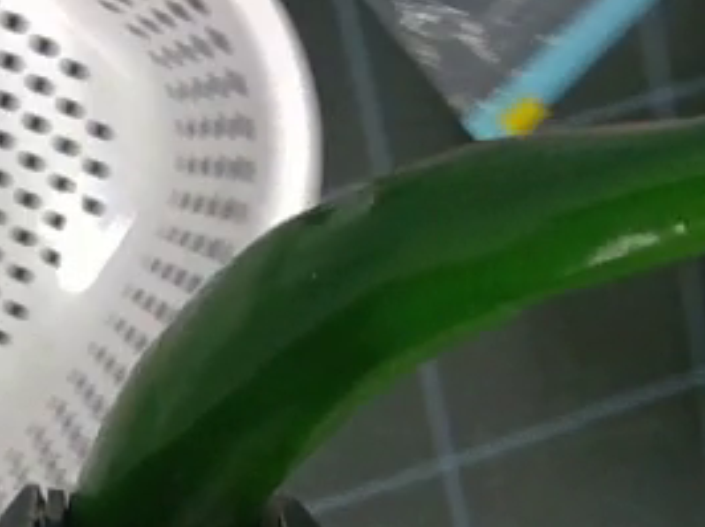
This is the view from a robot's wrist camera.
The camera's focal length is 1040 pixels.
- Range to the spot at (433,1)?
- 37.0 cm.
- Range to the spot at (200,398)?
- 10.9 cm.
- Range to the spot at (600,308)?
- 40.6 cm.
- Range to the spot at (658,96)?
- 40.3 cm.
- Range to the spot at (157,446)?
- 11.1 cm.
